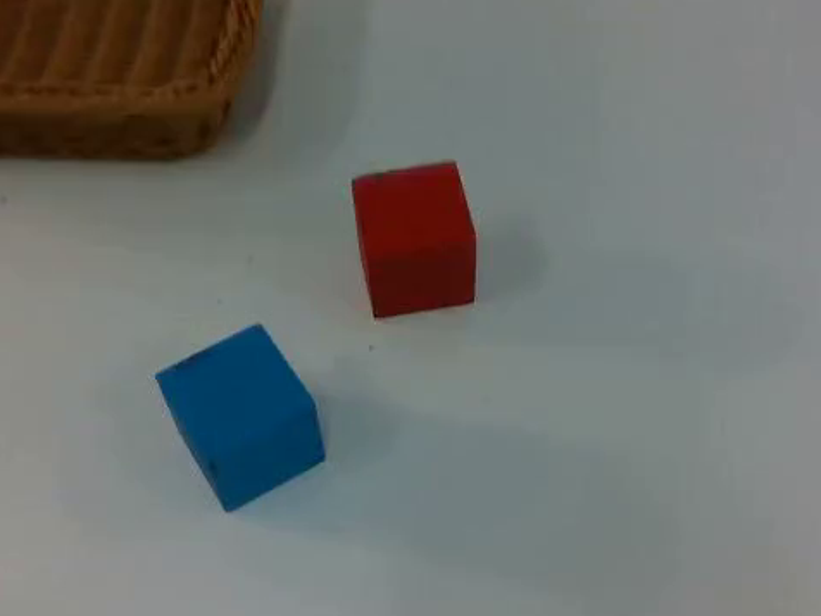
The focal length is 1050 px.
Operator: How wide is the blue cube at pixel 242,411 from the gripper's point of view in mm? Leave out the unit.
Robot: 52
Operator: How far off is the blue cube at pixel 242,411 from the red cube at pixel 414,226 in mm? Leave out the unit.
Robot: 116
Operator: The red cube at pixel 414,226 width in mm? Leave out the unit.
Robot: 51
